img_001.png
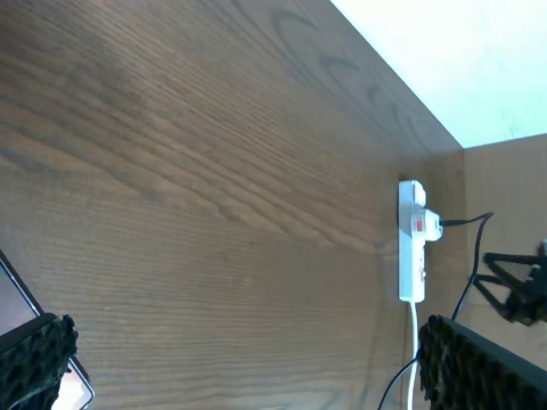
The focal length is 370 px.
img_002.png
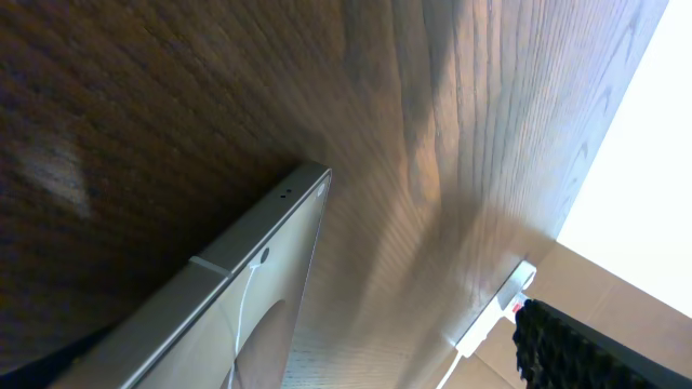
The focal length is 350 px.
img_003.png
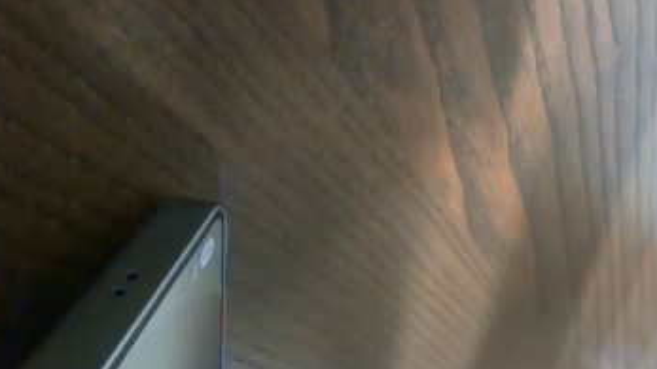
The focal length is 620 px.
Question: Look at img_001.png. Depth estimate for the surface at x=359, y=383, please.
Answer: 506 mm.

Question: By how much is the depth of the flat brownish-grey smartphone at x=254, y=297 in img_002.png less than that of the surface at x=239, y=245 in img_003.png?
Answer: 21 mm.

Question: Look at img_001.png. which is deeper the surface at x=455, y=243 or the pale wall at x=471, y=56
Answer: The surface at x=455, y=243.

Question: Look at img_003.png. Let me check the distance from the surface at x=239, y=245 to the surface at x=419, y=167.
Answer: 44 mm.

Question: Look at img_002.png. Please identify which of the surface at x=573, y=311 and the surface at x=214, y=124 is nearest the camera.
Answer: The surface at x=214, y=124.

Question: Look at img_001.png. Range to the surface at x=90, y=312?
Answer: 240 mm.

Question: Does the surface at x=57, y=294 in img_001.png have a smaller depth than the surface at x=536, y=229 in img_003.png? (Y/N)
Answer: N.

